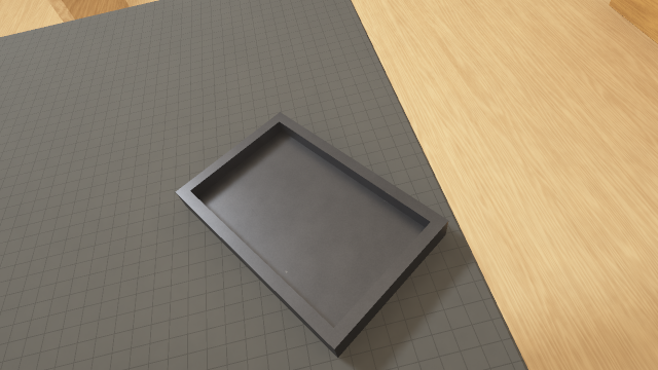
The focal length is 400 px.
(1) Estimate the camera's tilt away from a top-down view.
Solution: 37°
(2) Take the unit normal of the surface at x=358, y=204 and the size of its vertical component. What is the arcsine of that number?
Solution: 90°
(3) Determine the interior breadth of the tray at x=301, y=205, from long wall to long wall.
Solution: 8 centimetres
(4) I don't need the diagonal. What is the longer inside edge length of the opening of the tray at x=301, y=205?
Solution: 13 centimetres
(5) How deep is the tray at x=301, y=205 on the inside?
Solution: 1 centimetre
